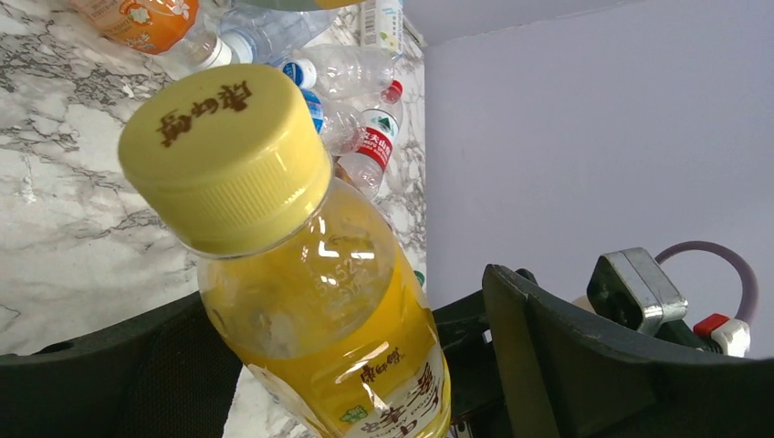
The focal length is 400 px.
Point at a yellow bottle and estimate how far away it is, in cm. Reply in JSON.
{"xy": [320, 317], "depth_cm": 8.3}
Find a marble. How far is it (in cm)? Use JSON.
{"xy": [95, 264], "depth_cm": 25.9}
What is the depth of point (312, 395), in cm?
9.5
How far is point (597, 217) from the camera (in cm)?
77.1
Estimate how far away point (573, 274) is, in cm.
78.3
